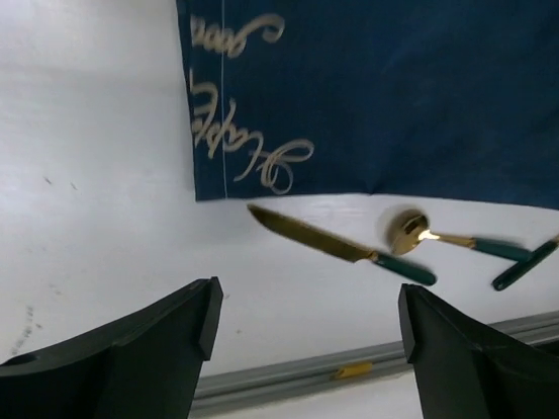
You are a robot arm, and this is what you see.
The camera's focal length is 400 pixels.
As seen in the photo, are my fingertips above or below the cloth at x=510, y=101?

below

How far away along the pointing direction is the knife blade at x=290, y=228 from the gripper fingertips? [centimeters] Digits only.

10.9

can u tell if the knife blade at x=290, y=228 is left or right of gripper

left

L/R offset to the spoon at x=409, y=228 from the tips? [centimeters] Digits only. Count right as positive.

7.6

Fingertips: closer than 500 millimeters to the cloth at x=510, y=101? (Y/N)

Y

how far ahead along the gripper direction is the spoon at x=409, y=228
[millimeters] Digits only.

137

